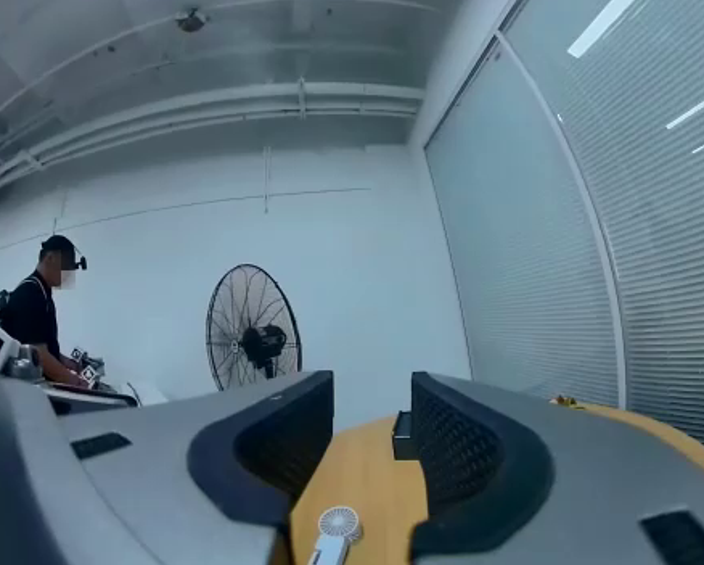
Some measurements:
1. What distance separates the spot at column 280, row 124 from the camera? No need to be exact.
about 2.1 m
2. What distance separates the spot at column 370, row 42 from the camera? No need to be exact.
about 1.6 m
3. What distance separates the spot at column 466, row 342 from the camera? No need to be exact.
about 1.7 m
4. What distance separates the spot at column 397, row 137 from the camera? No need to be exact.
about 2.2 m
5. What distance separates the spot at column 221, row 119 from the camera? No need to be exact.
about 1.7 m
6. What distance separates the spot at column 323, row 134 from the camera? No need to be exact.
about 2.2 m
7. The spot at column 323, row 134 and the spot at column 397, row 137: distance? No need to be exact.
about 0.8 m
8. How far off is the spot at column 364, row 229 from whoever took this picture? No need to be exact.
about 2.0 m
